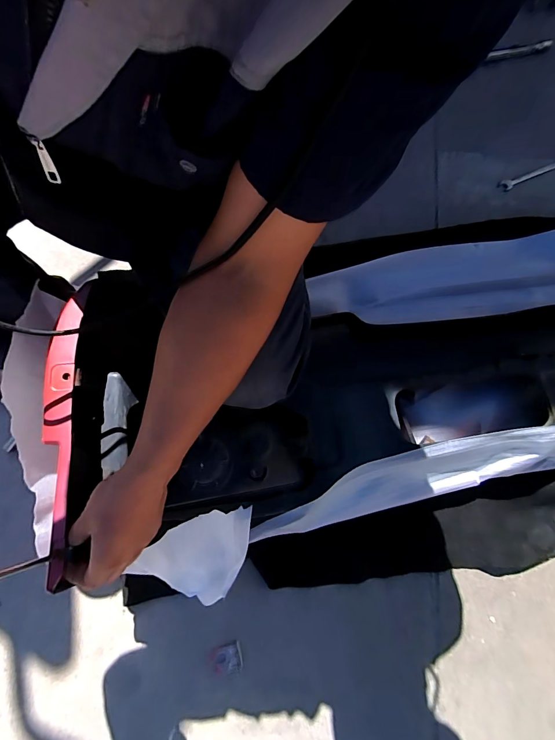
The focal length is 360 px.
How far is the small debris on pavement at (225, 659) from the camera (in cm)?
54.1
